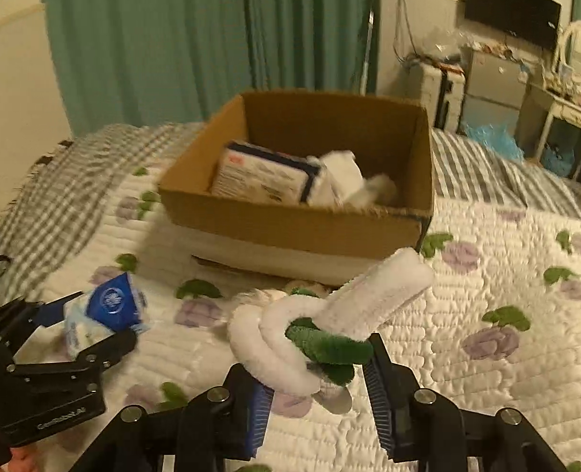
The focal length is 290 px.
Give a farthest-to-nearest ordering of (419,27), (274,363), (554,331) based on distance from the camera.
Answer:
1. (419,27)
2. (554,331)
3. (274,363)

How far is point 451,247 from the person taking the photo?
283mm

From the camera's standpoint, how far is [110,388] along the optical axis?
0.211m

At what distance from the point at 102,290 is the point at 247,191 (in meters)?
0.153

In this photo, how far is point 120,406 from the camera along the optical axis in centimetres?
19.8

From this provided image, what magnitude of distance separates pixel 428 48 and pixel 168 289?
1840 millimetres

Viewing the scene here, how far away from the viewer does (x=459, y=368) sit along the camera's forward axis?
0.189 m

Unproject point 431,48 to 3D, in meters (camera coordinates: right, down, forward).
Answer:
(0.776, -1.122, 1.323)

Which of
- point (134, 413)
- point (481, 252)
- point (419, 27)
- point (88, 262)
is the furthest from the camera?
point (419, 27)

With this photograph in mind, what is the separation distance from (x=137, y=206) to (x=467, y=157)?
1.599 feet

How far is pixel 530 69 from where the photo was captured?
4.183 feet

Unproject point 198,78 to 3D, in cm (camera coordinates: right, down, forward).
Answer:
(-50.8, -84.6, 136.2)

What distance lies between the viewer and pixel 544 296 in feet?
0.625

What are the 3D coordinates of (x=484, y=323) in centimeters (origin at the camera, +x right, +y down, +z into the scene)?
(17.1, 7.5, 21.1)

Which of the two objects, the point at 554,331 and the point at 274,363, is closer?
the point at 274,363

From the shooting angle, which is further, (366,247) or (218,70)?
(218,70)

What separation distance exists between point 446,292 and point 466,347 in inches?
2.52

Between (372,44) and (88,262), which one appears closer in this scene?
(88,262)

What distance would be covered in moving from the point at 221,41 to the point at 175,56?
484 millimetres

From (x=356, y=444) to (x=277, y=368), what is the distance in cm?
14.8

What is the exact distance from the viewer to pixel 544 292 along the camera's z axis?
194 mm

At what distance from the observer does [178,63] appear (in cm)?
117.5

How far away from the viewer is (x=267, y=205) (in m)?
0.196
